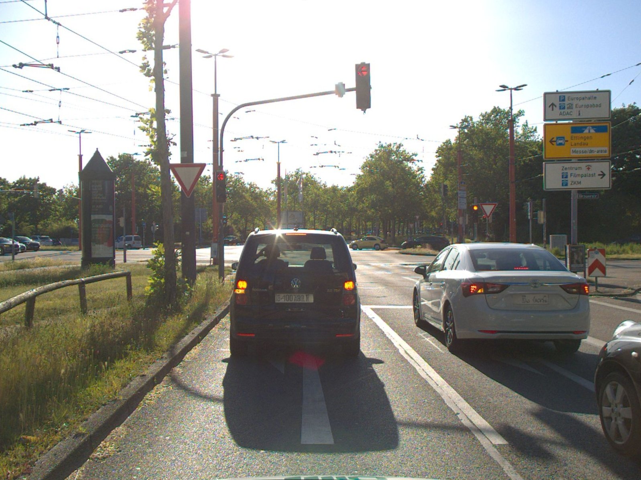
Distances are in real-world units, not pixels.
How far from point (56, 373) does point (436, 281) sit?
6.33 m

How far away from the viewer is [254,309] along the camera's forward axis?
7895 mm

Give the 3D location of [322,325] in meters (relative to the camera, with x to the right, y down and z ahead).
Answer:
(0.02, 0.99, 7.88)

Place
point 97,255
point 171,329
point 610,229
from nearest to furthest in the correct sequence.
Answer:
point 171,329 → point 97,255 → point 610,229

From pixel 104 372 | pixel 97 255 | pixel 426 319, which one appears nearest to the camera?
pixel 104 372

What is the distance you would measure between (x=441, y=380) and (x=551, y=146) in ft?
57.4

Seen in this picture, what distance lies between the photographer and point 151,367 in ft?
22.7

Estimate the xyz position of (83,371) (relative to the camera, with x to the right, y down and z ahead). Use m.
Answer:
(-2.39, 1.26, 6.47)

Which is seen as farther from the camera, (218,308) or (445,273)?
(218,308)

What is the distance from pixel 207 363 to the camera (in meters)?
7.86

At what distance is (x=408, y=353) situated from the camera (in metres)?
8.67

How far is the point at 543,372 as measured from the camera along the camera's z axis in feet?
24.9

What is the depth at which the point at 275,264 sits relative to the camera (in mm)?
9653

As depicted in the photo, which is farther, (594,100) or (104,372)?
(594,100)

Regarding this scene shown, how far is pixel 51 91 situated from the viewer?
70.7 feet

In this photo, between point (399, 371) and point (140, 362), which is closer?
point (140, 362)

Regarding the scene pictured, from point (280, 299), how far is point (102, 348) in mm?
2082

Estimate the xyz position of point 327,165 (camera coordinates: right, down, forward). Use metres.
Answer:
(0.41, -4.06, 36.70)

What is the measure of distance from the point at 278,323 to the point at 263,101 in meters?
11.0

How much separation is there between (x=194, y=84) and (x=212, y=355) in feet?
26.0

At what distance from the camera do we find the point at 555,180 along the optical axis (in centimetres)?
2268

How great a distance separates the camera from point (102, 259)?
29.5 meters

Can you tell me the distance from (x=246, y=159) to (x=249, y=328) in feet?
83.4
